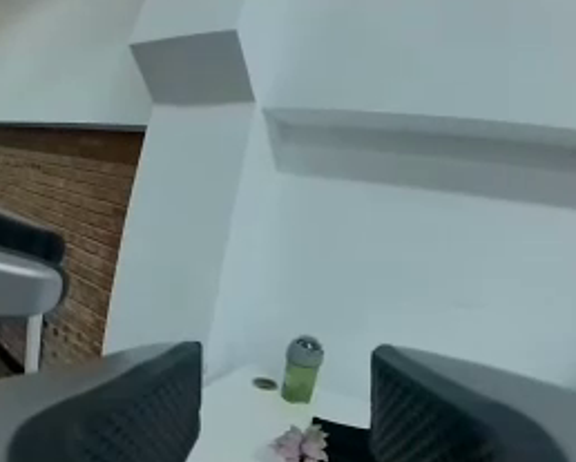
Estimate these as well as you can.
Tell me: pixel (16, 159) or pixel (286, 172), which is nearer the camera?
That's pixel (286, 172).

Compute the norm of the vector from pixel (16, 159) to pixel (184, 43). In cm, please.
I'd say 174.1 cm.

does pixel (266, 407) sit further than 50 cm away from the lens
yes

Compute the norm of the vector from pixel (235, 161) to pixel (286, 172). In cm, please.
Roughly 20.3 cm.

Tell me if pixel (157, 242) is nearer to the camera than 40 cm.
no

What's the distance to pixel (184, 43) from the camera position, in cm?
That's 81.2 cm.

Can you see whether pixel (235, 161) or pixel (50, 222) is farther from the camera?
The farther one is pixel (50, 222).

